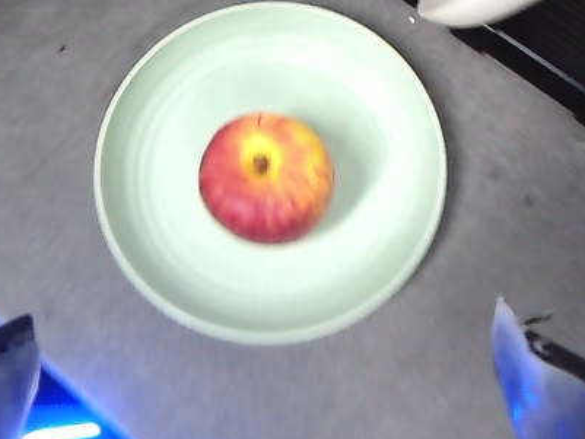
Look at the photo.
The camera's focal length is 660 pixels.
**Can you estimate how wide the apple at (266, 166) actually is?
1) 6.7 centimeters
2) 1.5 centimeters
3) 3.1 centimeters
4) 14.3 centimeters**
1) 6.7 centimeters

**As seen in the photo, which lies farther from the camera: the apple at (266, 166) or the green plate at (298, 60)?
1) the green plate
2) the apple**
1) the green plate

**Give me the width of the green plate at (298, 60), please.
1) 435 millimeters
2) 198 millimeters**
2) 198 millimeters

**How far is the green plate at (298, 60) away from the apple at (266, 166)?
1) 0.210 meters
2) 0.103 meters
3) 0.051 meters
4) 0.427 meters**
2) 0.103 meters

